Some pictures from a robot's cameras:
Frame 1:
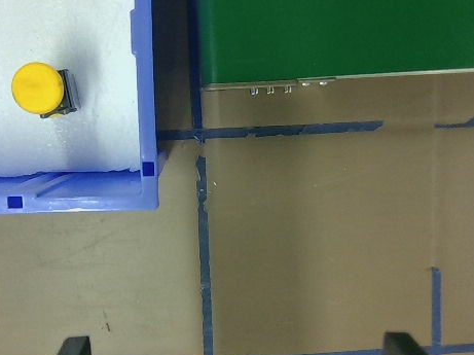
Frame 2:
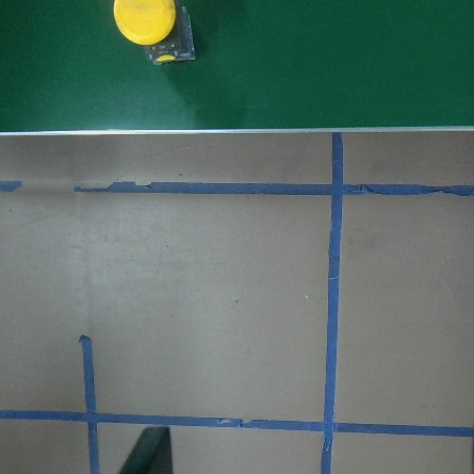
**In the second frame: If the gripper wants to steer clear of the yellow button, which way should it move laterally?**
right

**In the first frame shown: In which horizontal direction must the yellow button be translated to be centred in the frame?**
right

